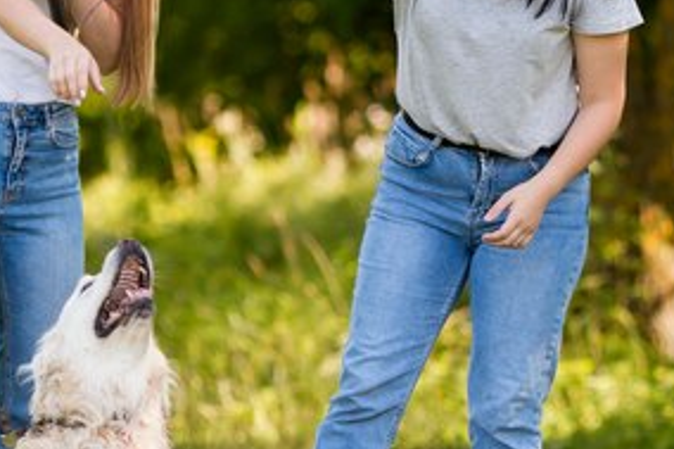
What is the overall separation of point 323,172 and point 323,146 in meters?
1.79

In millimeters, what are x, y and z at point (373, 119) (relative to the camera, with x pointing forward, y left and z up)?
(27847, -235, 667)

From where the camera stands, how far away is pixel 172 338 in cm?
2210

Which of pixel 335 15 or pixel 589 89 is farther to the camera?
pixel 335 15

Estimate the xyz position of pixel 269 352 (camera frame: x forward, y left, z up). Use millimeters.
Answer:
(20641, 320, -607)

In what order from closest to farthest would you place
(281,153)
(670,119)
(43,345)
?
(43,345)
(670,119)
(281,153)

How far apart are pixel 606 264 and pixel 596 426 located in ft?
5.96

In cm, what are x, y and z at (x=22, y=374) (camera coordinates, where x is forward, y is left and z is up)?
(1130, 82, -39)

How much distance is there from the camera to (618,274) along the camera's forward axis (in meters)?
21.0

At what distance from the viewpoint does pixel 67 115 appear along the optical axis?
11154mm

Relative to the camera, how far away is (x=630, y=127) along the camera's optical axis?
21708 millimetres

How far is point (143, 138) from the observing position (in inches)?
1418

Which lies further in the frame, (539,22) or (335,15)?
(335,15)

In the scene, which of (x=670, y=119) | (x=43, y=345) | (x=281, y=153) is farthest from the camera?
(x=281, y=153)

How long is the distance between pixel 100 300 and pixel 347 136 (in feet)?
65.4

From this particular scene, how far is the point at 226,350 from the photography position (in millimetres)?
21295

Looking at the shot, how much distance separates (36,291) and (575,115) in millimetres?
1473

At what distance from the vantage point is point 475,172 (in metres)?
10.9

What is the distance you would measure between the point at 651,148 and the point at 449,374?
6.57ft

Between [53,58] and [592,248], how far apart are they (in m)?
11.5

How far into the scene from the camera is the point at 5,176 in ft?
36.0

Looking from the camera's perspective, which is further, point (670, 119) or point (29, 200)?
point (670, 119)

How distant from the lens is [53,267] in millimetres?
11249
